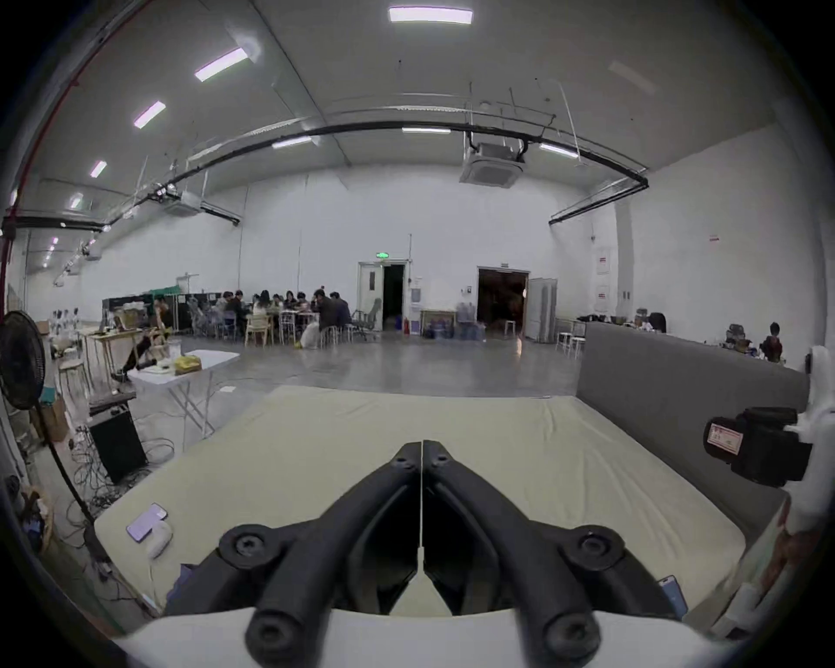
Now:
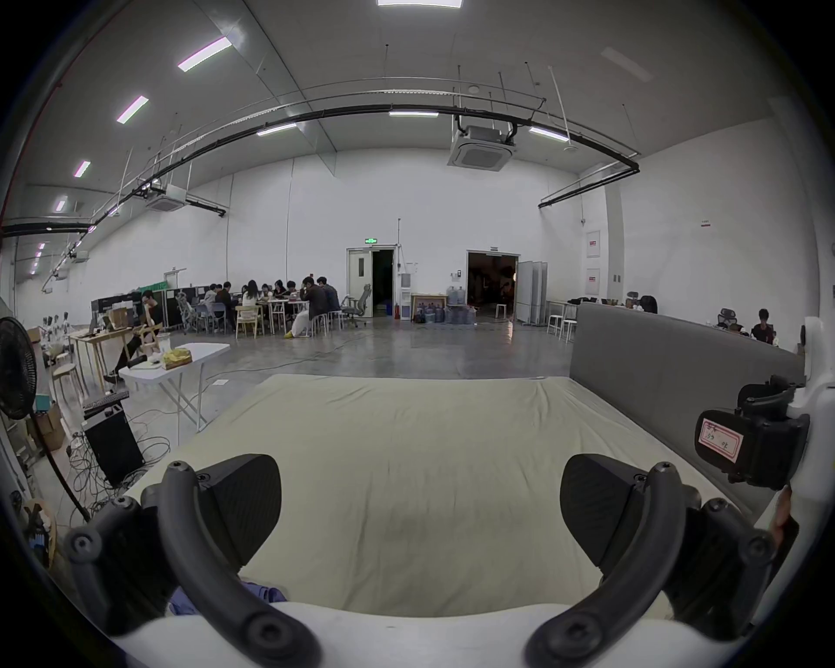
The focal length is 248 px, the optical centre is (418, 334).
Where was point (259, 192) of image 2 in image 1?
[273, 203]
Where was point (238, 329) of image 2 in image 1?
[248, 337]
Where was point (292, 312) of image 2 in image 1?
[302, 322]
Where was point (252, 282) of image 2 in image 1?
[265, 292]
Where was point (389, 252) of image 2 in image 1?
[400, 267]
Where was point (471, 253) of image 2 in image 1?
[482, 270]
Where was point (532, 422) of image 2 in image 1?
[536, 440]
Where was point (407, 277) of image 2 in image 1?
[418, 292]
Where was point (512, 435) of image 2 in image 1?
[516, 454]
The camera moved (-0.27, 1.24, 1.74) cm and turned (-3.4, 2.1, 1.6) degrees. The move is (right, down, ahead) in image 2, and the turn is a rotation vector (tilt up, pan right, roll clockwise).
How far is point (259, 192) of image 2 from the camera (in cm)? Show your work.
Match in image 1: (273, 203)
Lens distortion: too large to triangulate
Depth by eye ≈ 611.2 cm
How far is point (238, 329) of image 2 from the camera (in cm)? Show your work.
Match in image 1: (248, 337)
Lens distortion: too large to triangulate
Depth by eye ≈ 478.5 cm
